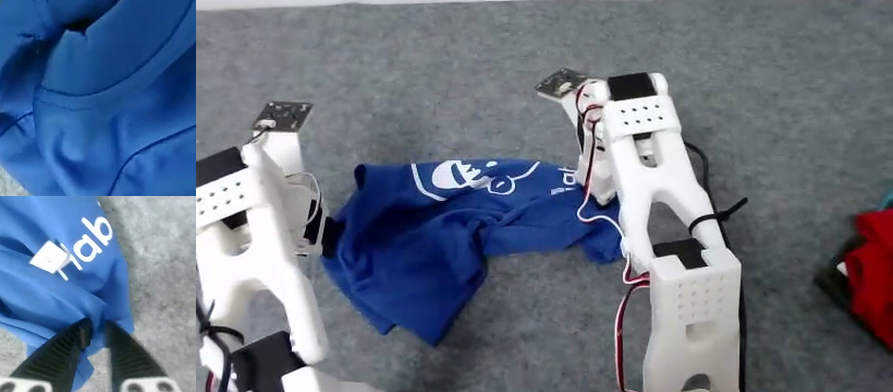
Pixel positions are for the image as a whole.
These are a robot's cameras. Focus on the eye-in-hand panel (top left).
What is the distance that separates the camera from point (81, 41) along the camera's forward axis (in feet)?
0.516

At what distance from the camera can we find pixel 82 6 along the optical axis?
156 mm

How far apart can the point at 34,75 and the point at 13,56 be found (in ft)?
0.038

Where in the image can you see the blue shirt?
(163, 110)

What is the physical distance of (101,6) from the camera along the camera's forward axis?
0.516 ft

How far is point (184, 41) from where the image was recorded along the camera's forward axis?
16.1cm

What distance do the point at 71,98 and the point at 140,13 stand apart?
0.037 meters

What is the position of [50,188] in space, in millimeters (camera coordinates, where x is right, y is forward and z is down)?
(-19, 174, 37)

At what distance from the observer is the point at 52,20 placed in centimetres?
15.6

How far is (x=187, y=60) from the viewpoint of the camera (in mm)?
169

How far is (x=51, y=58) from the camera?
15.9cm

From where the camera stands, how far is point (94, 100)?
6.38 inches

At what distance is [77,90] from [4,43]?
0.104ft

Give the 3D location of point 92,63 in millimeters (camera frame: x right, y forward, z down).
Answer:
(-2, 159, -12)

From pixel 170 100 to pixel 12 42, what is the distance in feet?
0.213
